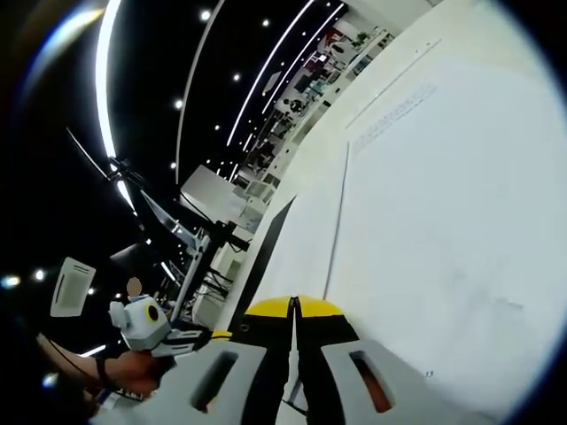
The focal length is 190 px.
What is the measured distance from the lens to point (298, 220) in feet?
0.918

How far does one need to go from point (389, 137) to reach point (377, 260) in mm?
124

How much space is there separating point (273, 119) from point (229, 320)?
5.716 meters

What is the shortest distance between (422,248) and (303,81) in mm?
5972

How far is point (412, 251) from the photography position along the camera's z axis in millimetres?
75

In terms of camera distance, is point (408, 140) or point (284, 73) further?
point (284, 73)

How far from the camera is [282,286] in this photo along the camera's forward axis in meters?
0.196

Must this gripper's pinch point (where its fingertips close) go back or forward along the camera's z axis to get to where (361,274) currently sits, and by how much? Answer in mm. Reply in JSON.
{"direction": "back", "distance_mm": 26}

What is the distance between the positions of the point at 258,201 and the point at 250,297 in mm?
3324

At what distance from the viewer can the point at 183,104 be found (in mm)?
2314

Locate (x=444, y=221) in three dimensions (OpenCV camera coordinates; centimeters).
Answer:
(7.0, 0.2, 6.5)

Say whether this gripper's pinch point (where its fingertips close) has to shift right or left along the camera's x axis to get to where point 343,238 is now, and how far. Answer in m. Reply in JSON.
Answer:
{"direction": "right", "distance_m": 0.036}

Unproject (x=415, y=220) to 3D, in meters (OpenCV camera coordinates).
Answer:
(0.065, 0.002, 0.083)

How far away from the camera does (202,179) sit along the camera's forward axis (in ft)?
14.934

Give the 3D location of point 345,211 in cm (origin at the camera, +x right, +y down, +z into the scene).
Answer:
(4.8, -0.5, 15.9)

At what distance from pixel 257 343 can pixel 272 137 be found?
5641 mm

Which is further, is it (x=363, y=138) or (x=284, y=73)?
(x=284, y=73)

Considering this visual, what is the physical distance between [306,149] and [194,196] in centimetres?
437.3

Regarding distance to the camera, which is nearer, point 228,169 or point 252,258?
point 252,258

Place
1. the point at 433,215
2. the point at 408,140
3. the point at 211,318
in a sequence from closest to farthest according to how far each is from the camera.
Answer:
the point at 433,215, the point at 408,140, the point at 211,318

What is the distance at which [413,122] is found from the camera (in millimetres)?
122

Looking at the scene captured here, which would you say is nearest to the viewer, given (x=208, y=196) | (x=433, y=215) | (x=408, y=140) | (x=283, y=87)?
(x=433, y=215)

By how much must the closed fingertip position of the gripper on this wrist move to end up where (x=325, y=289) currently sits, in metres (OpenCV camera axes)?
(0.020, -0.011, -0.003)

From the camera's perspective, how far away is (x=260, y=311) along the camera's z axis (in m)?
0.085

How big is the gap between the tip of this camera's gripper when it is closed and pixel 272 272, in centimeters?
13.3

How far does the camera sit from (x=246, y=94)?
168.46 inches

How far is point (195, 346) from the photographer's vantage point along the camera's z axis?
196 millimetres
